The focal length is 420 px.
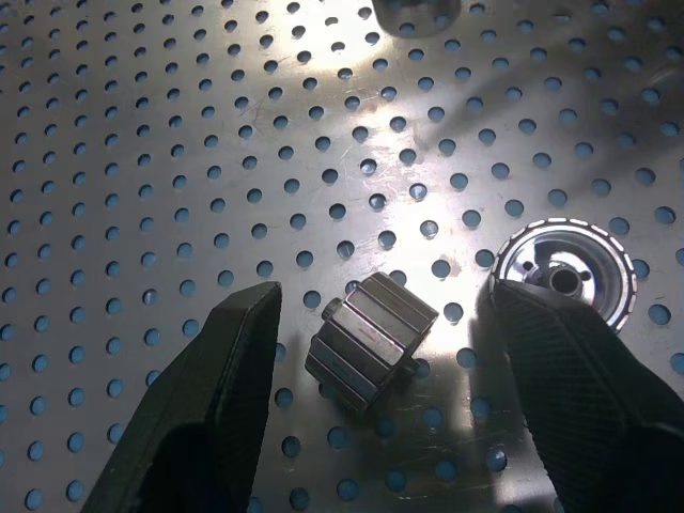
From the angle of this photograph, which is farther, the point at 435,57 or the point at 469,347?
the point at 435,57

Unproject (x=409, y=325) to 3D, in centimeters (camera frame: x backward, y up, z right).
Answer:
(-11.2, -1.8, 1.7)

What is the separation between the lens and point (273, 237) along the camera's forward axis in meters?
0.154

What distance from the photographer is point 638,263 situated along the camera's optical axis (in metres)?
0.132

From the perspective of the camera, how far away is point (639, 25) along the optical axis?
0.160 meters

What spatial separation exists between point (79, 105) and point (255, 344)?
17.8cm

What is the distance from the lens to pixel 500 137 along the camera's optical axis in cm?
15.3

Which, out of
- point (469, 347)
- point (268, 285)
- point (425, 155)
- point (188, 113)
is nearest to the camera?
point (268, 285)

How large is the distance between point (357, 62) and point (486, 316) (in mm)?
115

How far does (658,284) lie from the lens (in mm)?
129

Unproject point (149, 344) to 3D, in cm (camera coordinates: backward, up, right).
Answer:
(-15.0, -3.1, -7.0)

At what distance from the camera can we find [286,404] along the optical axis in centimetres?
13.5

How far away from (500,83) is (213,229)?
12.3 centimetres

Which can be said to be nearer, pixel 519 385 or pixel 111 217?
pixel 519 385

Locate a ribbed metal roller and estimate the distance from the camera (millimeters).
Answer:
(370, 339), 110 millimeters

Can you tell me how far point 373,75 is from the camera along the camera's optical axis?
17.1 cm

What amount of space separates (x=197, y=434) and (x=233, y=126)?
5.57 inches

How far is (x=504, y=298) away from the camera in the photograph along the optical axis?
0.109 m
